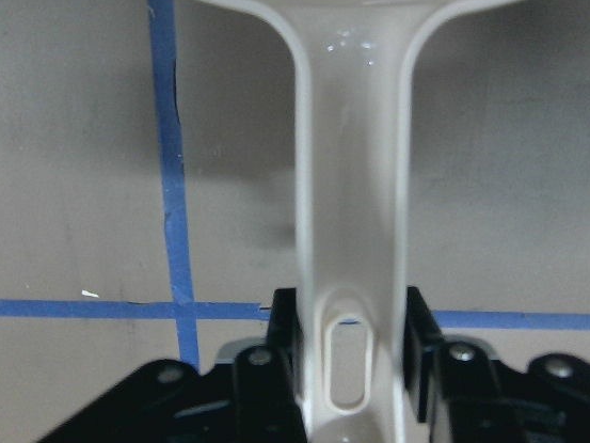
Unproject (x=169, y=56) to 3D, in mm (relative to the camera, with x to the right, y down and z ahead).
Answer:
(-50, -66, 199)

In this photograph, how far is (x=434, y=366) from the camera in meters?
0.108

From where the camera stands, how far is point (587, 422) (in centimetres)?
9.2

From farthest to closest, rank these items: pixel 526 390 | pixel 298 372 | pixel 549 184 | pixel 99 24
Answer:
pixel 549 184, pixel 99 24, pixel 298 372, pixel 526 390

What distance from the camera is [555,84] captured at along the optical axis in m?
0.201

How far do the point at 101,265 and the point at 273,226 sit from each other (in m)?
0.083

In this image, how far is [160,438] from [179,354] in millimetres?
168

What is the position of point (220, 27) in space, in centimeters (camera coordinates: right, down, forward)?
(-2.9, -7.6, 19.4)

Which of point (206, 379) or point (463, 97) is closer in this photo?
point (206, 379)

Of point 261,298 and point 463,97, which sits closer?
point 463,97

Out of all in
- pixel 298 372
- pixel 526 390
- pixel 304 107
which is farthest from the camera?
pixel 304 107

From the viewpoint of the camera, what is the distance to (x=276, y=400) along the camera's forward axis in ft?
0.303

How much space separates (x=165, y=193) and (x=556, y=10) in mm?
177

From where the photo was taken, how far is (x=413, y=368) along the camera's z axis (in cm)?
12.8

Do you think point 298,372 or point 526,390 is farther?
point 298,372

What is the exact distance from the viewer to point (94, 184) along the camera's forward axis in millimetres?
221

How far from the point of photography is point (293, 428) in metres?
0.084

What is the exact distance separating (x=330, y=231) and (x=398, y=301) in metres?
0.034

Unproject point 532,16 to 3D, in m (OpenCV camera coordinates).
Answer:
(0.093, -0.081, 0.191)

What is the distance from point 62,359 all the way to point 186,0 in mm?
186

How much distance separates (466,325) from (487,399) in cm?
16.5

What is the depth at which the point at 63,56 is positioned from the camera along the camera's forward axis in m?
0.199

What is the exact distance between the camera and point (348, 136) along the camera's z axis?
16.2cm
